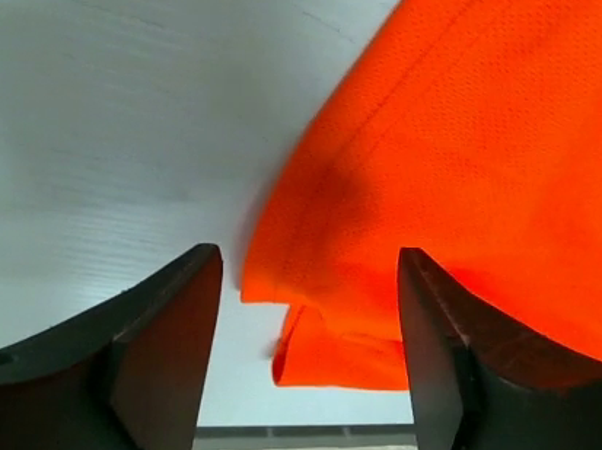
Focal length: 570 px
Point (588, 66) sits 5.5 in from the camera.
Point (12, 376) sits 2.7 in from the camera.
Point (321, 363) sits 9.3 in from the camera.
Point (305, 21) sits 5.0 in from the camera.
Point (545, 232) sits 7.4 in from the camera.
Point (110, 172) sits 6.1 in from the camera.
